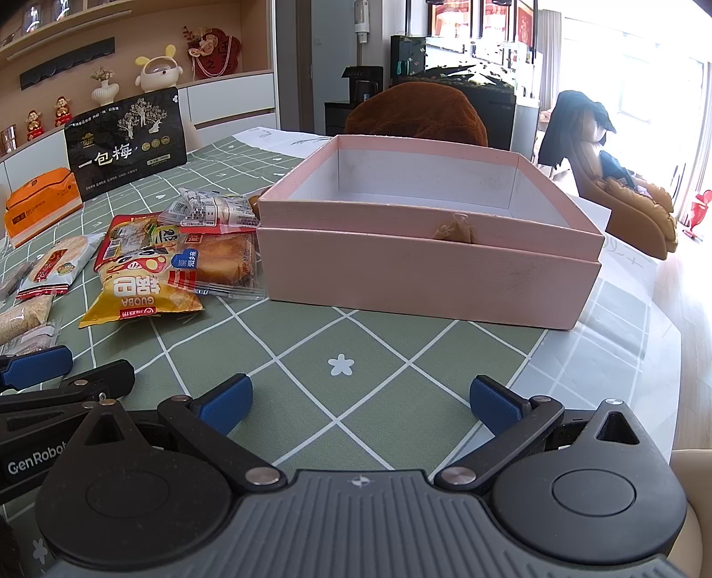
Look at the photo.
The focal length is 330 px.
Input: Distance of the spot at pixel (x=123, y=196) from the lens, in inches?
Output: 15.6
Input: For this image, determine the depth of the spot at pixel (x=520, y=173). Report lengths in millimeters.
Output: 290
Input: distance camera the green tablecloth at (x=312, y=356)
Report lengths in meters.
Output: 0.173
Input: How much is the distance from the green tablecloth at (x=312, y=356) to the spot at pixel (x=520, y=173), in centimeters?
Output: 27.2
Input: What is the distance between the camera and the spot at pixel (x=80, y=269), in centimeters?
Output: 23.9
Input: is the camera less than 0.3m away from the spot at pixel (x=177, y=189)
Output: no
